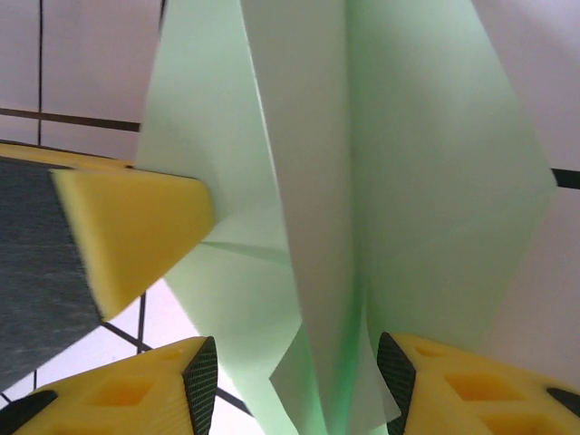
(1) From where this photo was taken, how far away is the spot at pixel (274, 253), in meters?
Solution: 0.110
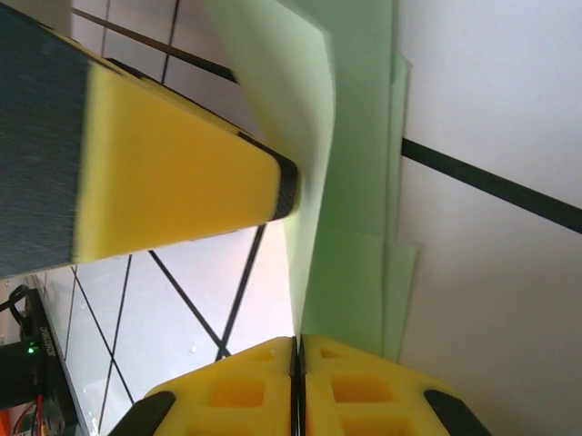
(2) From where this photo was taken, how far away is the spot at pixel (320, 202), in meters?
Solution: 0.106
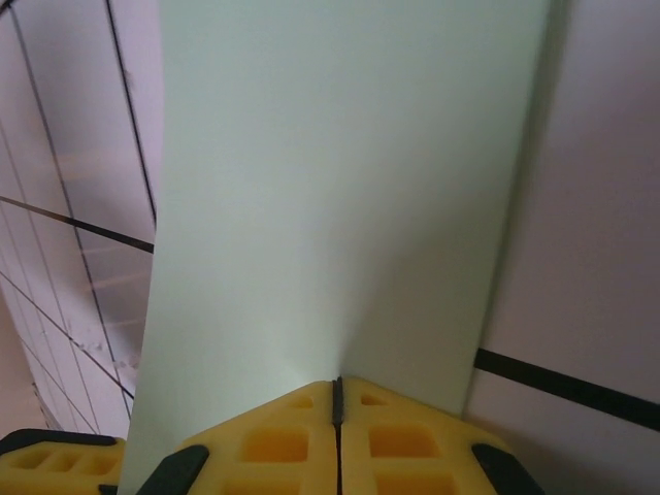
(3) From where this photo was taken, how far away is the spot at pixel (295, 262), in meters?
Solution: 0.093
